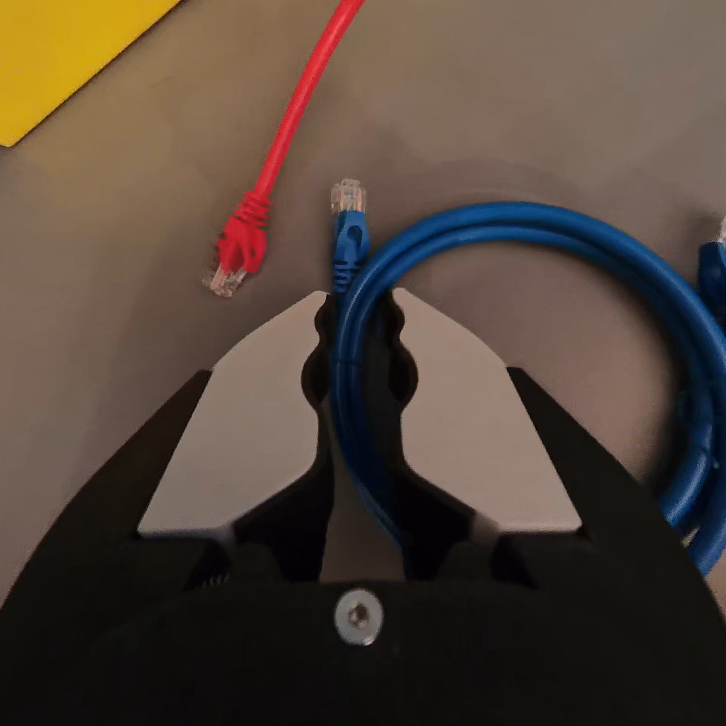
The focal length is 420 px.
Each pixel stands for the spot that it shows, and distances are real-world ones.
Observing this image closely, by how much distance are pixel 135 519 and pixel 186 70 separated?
196mm

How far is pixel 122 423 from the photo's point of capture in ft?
0.59

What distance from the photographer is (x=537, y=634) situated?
52mm

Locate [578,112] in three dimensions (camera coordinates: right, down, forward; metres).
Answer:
(0.070, -0.082, 0.129)

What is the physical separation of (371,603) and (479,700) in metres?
0.01

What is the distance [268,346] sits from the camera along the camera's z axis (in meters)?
0.10

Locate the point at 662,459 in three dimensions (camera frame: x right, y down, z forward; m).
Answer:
(0.084, 0.026, 0.121)

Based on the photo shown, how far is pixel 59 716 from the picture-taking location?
0.05 meters

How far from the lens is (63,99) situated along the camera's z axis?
0.642ft

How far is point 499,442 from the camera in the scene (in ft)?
0.26

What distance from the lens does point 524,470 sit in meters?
0.07

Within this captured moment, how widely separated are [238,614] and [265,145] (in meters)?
0.16

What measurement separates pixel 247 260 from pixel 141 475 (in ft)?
0.33

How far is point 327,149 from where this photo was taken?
15.6 centimetres

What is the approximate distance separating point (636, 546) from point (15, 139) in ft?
0.96

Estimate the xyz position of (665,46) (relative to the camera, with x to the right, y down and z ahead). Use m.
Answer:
(0.095, -0.099, 0.122)

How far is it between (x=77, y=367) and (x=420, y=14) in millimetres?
202

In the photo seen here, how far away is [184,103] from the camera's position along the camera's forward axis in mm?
177
